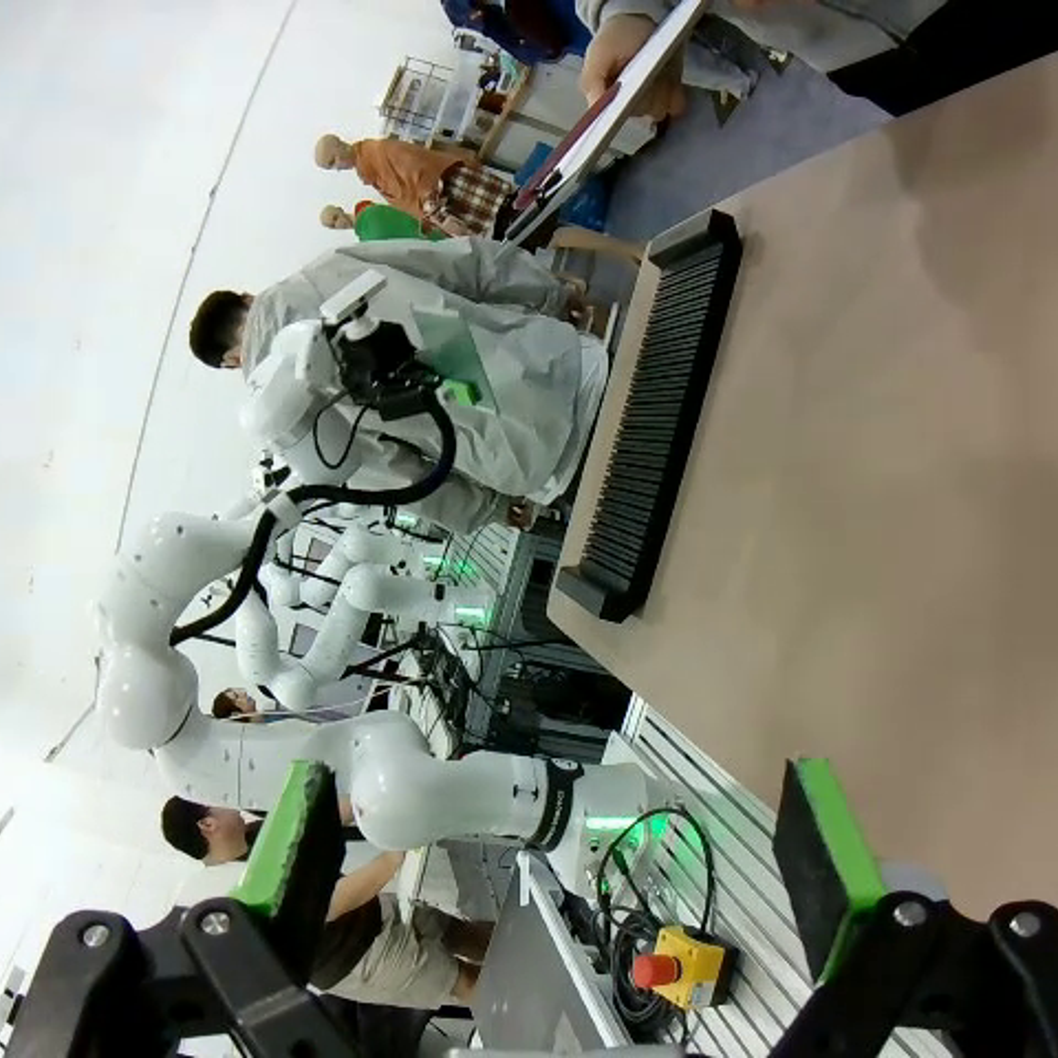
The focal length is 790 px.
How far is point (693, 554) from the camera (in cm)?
79.7
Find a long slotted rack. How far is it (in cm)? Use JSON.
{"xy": [651, 419], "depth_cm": 93.1}
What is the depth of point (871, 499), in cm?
55.2
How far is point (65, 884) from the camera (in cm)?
284.6
